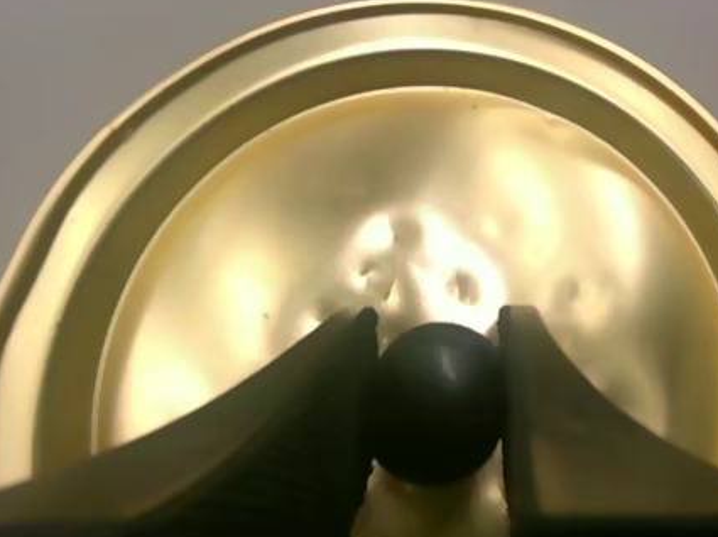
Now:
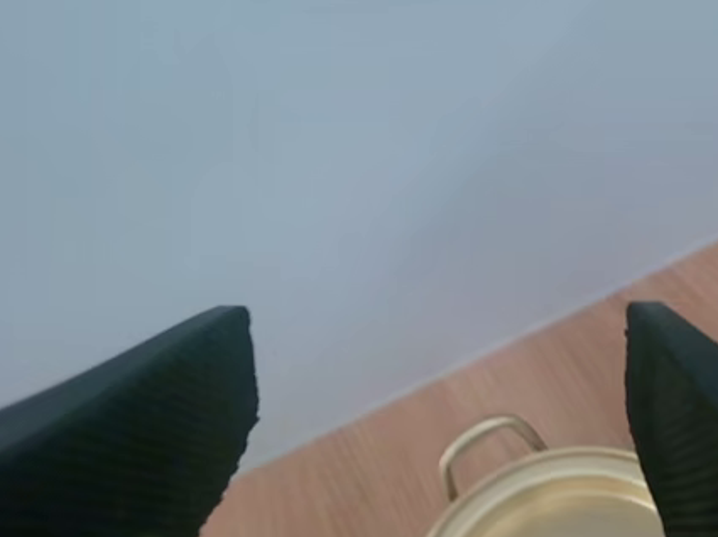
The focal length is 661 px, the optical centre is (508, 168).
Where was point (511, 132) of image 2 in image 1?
hidden
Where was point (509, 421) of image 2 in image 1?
hidden
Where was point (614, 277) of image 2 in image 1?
hidden
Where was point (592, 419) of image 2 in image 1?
hidden
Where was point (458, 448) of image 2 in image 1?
hidden
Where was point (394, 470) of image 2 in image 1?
hidden
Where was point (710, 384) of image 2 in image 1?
on the gripper
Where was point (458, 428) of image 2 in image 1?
hidden
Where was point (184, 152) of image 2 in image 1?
hidden
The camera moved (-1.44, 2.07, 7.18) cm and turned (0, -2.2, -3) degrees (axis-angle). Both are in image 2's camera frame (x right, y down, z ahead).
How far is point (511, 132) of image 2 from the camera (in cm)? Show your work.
In image 1: hidden, so can't triangulate
Depth ~ 35.8 cm
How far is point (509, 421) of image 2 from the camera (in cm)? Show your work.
In image 1: hidden, so can't triangulate
Depth ~ 38.2 cm
